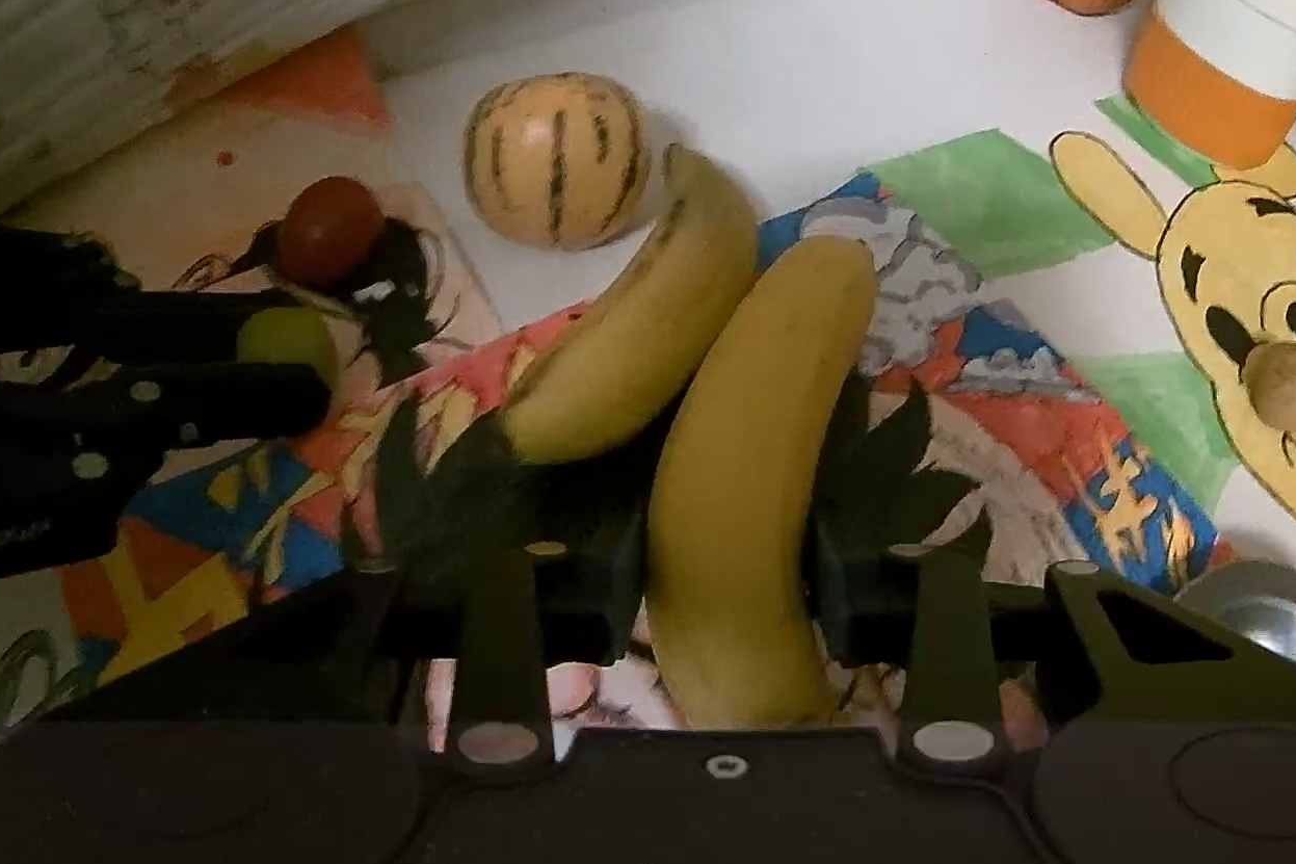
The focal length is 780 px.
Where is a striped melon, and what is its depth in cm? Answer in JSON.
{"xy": [553, 148], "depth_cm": 18.3}
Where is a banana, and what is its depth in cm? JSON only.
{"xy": [628, 354], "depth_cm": 17.0}
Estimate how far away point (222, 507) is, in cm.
16.1
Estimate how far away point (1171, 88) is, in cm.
27.3
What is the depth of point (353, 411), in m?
0.182
